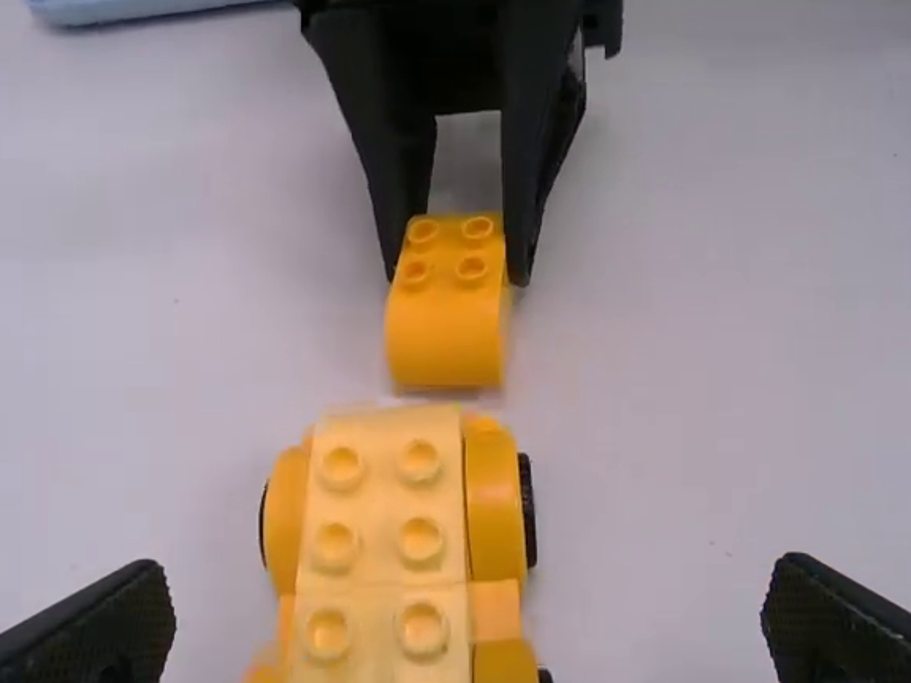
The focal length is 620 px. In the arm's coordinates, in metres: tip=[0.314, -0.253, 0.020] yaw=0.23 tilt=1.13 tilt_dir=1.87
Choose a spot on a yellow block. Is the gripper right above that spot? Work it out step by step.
Yellow block: pixel (447, 306)
Spot straight below the gripper: (488, 637)
Gap right in the picture ≈ -0.009 m
Gap up in the picture ≈ 0.086 m
Picture right, in the arm's axes = (cos(yaw), sin(yaw)) = (cos(0.23), sin(0.23)) = (0.974, 0.228)
Picture up, in the arm's axes = (-sin(yaw), cos(yaw)) = (-0.228, 0.974)
Move = gap right × picture right + gap up × picture up = -0.009 × (0.974, 0.228) + 0.086 × (-0.228, 0.974) = (-0.028, 0.082) m
Goal = tip + move = (0.314, -0.253) + (-0.028, 0.082) = (0.286, -0.171) m
Distance to move = √((-0.028)² + 0.082²) = 0.087 m
Lined up (within 0.02 m)? 0.087 ≥ 0.02, so no
